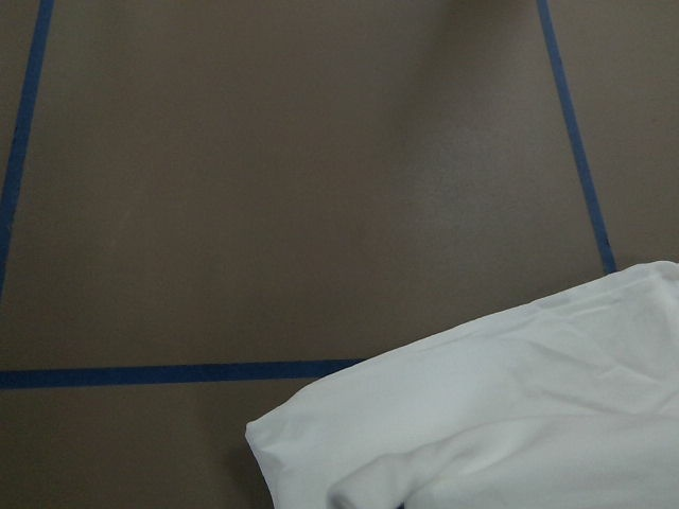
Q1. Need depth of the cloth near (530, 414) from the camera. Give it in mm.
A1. roughly 254 mm

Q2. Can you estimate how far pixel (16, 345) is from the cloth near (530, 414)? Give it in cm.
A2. roughly 26.3 cm

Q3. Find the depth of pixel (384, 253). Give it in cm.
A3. roughly 27.8 cm

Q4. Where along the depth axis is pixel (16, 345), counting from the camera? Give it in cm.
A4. roughly 24.6 cm

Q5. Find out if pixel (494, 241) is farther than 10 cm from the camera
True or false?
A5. true

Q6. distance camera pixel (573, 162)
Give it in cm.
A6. roughly 31.1 cm

